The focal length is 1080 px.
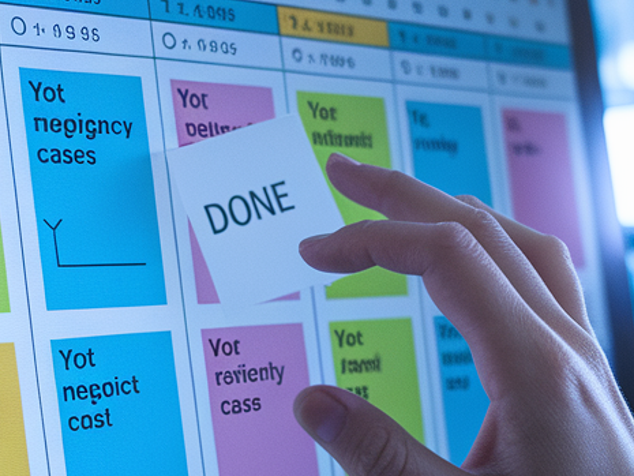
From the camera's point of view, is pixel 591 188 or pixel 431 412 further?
pixel 591 188

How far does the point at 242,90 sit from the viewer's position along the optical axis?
46 centimetres

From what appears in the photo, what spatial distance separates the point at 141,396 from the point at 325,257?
0.09 meters

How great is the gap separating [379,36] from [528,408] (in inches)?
7.6

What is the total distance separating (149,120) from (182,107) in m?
0.02

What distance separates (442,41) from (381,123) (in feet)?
0.21

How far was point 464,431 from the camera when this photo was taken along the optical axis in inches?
19.8

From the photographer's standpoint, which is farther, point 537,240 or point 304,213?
point 537,240

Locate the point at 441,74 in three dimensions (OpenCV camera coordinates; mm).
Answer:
(62, -80, 537)

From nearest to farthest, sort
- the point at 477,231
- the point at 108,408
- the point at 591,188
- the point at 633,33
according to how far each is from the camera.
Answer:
the point at 108,408 → the point at 477,231 → the point at 591,188 → the point at 633,33

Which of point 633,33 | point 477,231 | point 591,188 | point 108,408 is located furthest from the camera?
point 633,33

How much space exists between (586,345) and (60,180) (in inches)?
9.1

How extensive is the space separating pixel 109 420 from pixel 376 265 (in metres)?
0.13

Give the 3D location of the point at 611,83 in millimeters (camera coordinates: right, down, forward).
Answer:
(710, -368, 2597)

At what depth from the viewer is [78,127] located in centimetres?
41

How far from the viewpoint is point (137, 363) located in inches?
16.0

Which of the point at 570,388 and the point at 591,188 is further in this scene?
the point at 591,188

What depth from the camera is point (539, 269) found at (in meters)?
0.50

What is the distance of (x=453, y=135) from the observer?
538mm

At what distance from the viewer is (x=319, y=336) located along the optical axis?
0.46 meters

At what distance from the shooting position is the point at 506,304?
432mm

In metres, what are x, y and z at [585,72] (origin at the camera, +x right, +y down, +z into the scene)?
(0.15, -0.09, 0.62)

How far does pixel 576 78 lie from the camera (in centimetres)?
61
